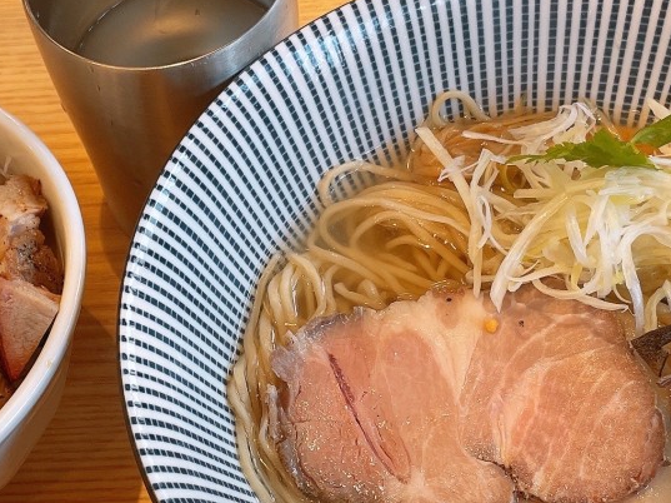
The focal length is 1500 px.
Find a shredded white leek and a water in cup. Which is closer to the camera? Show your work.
Shredded white leek: at (607, 219), depth ≈ 39.8 cm
Water in cup: at (170, 24), depth ≈ 44.8 cm
Depths: 39.8 < 44.8
Closer to the camera: shredded white leek
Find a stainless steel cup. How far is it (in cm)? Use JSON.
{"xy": [153, 11], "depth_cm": 45.2}
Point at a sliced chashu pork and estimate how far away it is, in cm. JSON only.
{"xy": [465, 408], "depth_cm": 39.9}
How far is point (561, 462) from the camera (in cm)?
38.9
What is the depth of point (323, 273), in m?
0.43
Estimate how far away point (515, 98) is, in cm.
43.7
